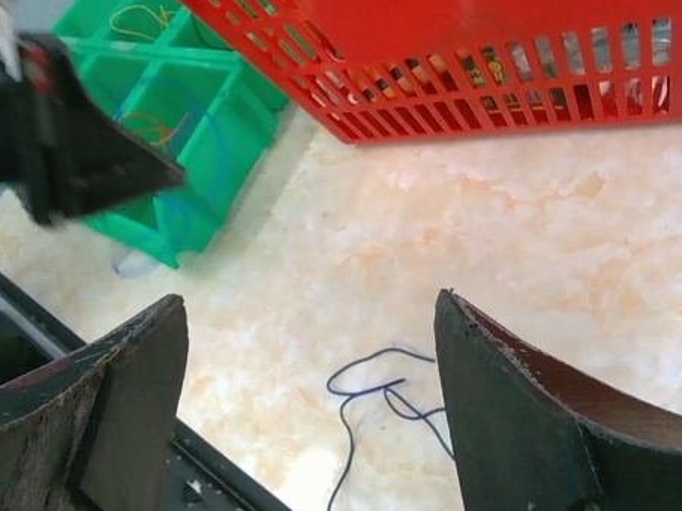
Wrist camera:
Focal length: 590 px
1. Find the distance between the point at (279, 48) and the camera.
37.6 cm or so.
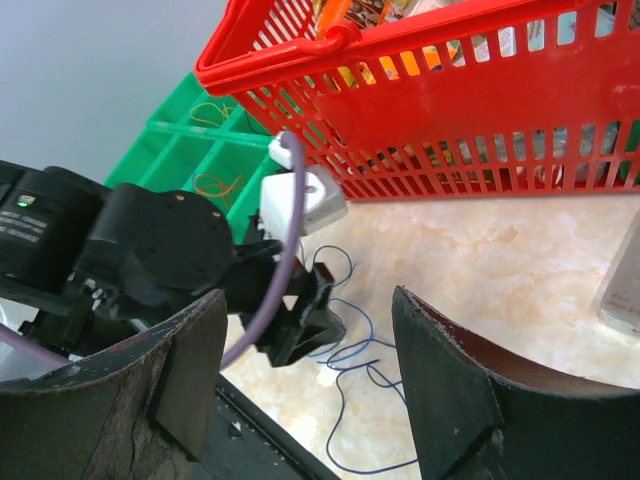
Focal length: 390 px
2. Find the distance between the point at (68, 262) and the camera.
22.3 cm or so.
